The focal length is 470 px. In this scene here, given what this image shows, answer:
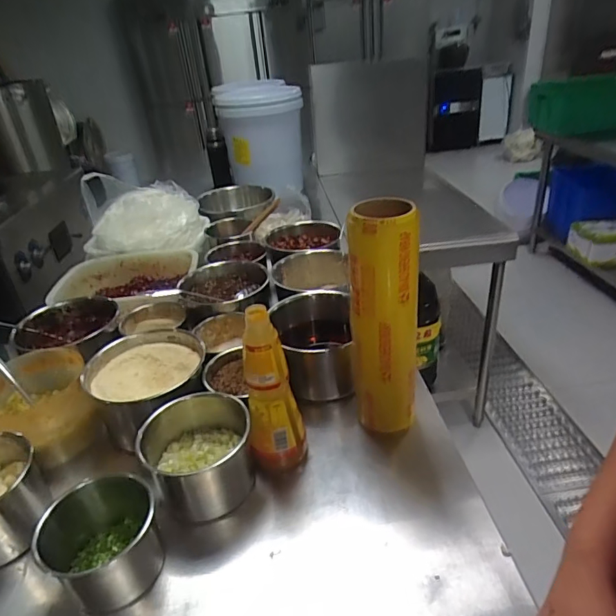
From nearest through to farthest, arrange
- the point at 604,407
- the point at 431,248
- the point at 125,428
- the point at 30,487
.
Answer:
the point at 30,487
the point at 125,428
the point at 431,248
the point at 604,407

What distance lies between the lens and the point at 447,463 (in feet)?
2.37

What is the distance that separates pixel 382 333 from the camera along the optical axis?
2.160 ft

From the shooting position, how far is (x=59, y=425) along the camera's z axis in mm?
749

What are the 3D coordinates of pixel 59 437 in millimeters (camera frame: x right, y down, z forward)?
(-398, 208, 753)

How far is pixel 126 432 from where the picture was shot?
773 millimetres

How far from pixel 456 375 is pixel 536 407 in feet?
1.22

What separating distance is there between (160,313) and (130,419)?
306mm

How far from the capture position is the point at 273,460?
69.3 centimetres

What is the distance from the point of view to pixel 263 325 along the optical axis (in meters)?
0.61

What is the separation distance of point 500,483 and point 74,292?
4.890ft

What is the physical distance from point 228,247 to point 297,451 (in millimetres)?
680

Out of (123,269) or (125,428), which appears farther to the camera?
(123,269)

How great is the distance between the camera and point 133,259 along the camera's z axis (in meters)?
1.24

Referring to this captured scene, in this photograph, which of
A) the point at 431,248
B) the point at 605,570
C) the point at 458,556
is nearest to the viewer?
the point at 605,570

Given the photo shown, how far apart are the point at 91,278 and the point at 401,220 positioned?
36.52 inches

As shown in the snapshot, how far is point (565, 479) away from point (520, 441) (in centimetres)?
20.0

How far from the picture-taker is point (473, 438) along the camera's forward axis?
179.3 centimetres

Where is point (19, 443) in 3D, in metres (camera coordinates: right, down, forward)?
(-0.424, 0.200, 0.690)

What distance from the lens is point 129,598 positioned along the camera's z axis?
57.0cm

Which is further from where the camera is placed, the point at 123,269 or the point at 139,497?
the point at 123,269

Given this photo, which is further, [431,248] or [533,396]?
[533,396]

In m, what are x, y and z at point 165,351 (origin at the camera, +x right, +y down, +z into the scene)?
(-0.260, 0.080, 0.855)
